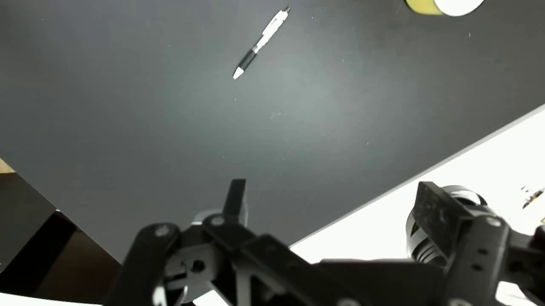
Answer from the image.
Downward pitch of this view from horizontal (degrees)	64
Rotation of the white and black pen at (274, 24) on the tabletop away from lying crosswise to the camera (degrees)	49
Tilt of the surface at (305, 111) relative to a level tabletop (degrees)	0
